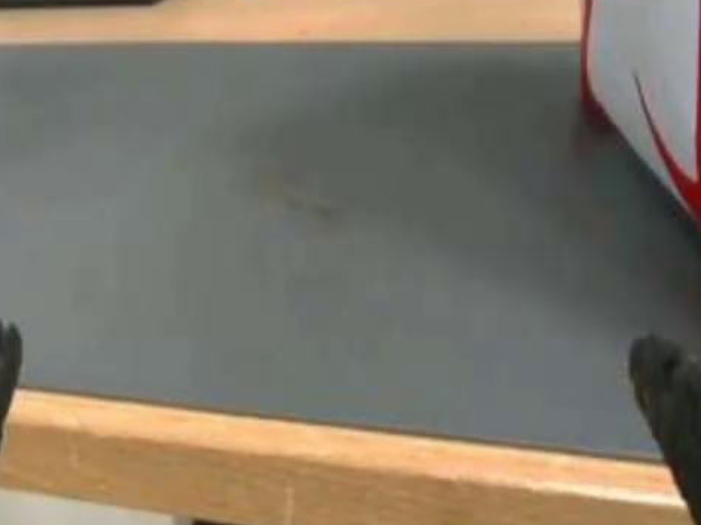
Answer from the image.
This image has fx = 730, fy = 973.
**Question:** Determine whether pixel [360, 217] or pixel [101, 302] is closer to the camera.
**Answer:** pixel [101, 302]

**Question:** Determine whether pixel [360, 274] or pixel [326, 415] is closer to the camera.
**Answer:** pixel [326, 415]

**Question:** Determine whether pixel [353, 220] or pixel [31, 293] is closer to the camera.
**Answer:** pixel [31, 293]

